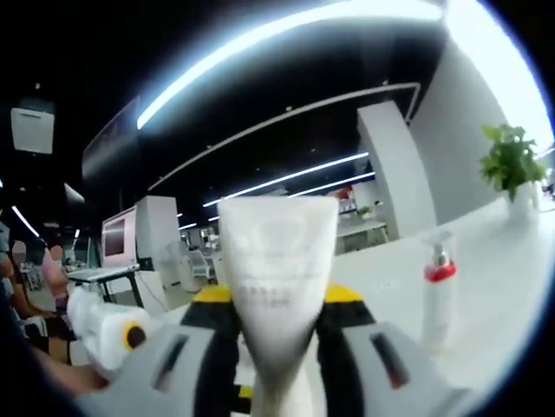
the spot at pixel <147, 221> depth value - 3.72 metres
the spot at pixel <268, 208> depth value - 0.08 metres
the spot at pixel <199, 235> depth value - 4.96 metres
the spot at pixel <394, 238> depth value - 2.34 metres
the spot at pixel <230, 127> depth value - 2.68 metres
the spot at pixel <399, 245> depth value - 0.74 metres
